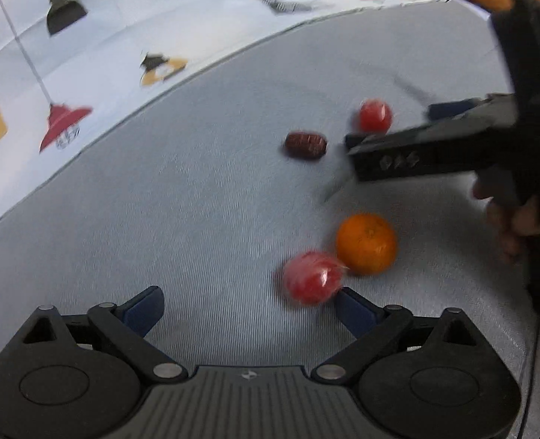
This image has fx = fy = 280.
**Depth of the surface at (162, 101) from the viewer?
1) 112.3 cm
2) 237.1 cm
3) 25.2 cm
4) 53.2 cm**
3)

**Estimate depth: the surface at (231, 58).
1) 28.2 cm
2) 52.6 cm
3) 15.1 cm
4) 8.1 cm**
1)

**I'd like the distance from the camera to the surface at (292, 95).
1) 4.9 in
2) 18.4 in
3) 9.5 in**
3)

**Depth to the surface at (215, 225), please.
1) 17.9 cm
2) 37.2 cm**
1)

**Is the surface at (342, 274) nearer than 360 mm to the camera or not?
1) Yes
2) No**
1)

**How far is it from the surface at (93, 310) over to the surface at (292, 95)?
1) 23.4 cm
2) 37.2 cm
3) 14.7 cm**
1)

